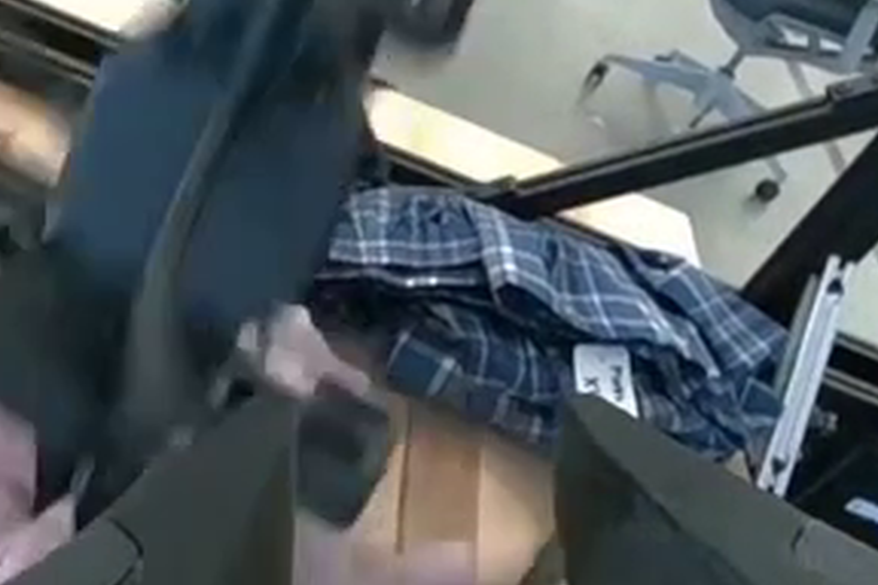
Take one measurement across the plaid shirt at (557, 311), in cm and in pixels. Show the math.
Real size ≈ 11.6 cm
Endpoints: (520, 435), (579, 240)
Apparent size = √((579 - 520)² + (435 - 240)²) = 204 px
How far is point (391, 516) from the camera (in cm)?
48.9
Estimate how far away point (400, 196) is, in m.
0.581
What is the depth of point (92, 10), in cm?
69.6
